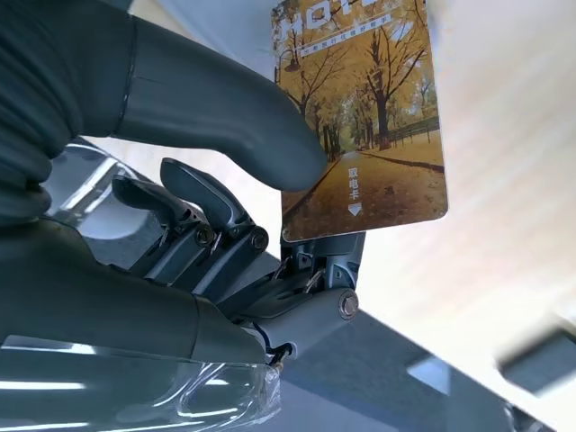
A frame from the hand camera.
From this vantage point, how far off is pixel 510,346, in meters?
0.325 m.

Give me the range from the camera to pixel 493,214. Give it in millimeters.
248 mm.

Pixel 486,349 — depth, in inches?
13.1 in.

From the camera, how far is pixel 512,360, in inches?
13.2 in.

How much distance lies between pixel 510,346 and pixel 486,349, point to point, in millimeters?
21 mm.

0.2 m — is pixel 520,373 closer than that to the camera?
No.

